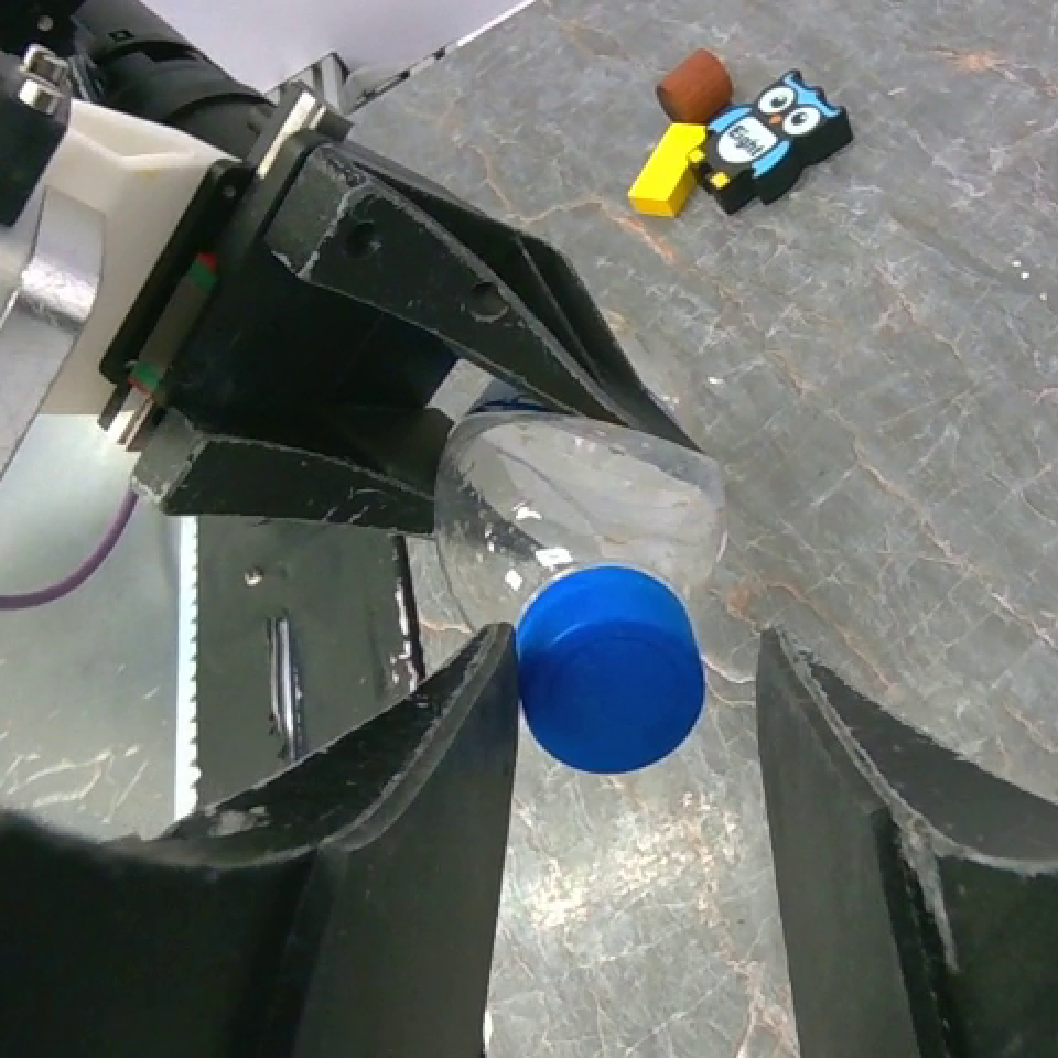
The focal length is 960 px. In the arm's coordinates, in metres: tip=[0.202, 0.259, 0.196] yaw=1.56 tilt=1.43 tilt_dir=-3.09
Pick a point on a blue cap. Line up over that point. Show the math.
Blue cap: pixel (602, 633)
Where the gripper would land: (637, 639)
Gap right in the picture ≈ -0.002 m
Gap up in the picture ≈ -0.003 m
Picture right, in the arm's axes = (cos(yaw), sin(yaw)) = (cos(1.56), sin(1.56)) = (0.011, 1.000)
Picture up, in the arm's axes = (-sin(yaw), cos(yaw)) = (-1.000, 0.011)
Move = gap right × picture right + gap up × picture up = -0.002 × (0.011, 1.000) + (-0.003) × (-1.000, 0.011) = (0.003, -0.002) m
Target = tip + move = (0.202, 0.259) + (0.003, -0.002) = (0.205, 0.257) m
Distance to move = √(0.003² + (-0.002)²) = 0.004 m
Already lined up (within 0.02 m)? 0.004 < 0.02, so yes
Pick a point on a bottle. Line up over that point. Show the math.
Bottle: pixel (578, 501)
Where the gripper would land: (637, 639)
Gap right in the picture ≈ -0.019 m
Gap up in the picture ≈ 0.038 m
Picture right, in the arm's axes = (cos(yaw), sin(yaw)) = (cos(1.56), sin(1.56)) = (0.011, 1.000)
Picture up, in the arm's axes = (-sin(yaw), cos(yaw)) = (-1.000, 0.011)
Move = gap right × picture right + gap up × picture up = -0.019 × (0.011, 1.000) + 0.038 × (-1.000, 0.011) = (-0.038, -0.019) m
Target = tip + move = (0.202, 0.259) + (-0.038, -0.019) = (0.164, 0.240) m
Distance to move = √((-0.038)² + (-0.019)²) = 0.042 m
Already lined up (within 0.02 m)? 0.042 ≥ 0.02, so no
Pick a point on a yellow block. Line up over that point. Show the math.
Yellow block: pixel (662, 188)
Where the gripper would land: (637, 639)
Gap right in the picture ≈ -0.059 m, after correcting for the viewing angle (in raw pixels, the point is right of the landing spot)
Gap up in the picture ≈ 0.320 m
Picture right, in the arm's axes = (cos(yaw), sin(yaw)) = (cos(1.56), sin(1.56)) = (0.011, 1.000)
Picture up, in the arm's axes = (-sin(yaw), cos(yaw)) = (-1.000, 0.011)
Move = gap right × picture right + gap up × picture up = -0.059 × (0.011, 1.000) + 0.320 × (-1.000, 0.011) = (-0.321, -0.055) m
Target = tip + move = (0.202, 0.259) + (-0.321, -0.055) = (-0.119, 0.204) m
Distance to move = √((-0.321)² + (-0.055)²) = 0.326 m
Already lined up (within 0.02 m)? 0.326 ≥ 0.02, so no
